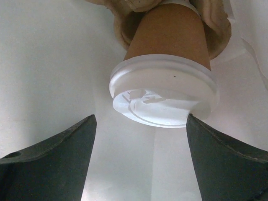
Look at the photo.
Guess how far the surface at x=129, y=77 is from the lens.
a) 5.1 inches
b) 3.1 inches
a)
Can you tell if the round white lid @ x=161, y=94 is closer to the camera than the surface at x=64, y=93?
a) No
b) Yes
b)
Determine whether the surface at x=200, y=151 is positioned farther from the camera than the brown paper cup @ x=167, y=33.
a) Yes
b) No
b)
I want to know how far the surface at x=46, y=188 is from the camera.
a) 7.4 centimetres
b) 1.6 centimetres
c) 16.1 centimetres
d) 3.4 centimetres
a)
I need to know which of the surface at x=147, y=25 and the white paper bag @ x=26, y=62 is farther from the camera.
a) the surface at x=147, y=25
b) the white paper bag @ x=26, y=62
b)
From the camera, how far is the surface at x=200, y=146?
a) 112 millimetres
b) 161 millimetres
a)
